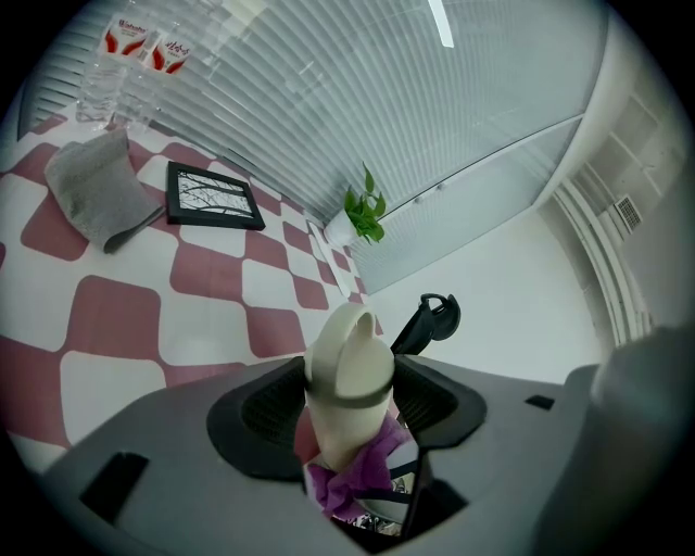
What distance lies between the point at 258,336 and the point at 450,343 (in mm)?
1714

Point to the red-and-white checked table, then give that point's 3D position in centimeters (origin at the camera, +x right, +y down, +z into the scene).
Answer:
(206, 326), at (-14.3, 5.1, 13.0)

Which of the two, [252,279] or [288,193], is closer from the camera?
[252,279]

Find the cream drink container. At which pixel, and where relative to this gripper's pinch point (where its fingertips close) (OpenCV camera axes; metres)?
(348, 363), offset (-0.009, -0.009, -0.033)

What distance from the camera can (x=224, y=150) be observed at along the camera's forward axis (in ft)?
0.797

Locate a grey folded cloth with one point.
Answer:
(98, 190)

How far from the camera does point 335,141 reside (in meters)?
0.331

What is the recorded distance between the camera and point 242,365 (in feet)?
0.463

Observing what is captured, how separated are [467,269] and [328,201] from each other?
1.486 metres

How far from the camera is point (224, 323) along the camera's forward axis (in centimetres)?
14.8

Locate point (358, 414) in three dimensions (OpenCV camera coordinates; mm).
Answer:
(5, 74, 72)

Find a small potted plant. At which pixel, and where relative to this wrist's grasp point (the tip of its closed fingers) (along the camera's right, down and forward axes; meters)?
(363,211), offset (0.031, -0.236, 0.337)

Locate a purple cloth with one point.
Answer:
[344,480]

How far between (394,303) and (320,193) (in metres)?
1.374

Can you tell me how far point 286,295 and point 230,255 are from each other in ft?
0.329

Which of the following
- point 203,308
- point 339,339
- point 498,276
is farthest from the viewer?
point 498,276

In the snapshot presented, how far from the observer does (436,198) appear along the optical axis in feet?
2.072

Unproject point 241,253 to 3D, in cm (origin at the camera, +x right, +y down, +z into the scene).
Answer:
(-15.4, -3.1, 21.0)

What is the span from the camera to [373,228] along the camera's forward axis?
0.472 m

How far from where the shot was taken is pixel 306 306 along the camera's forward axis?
0.273 metres

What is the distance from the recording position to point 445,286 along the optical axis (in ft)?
4.715

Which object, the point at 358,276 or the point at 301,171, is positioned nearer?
the point at 301,171
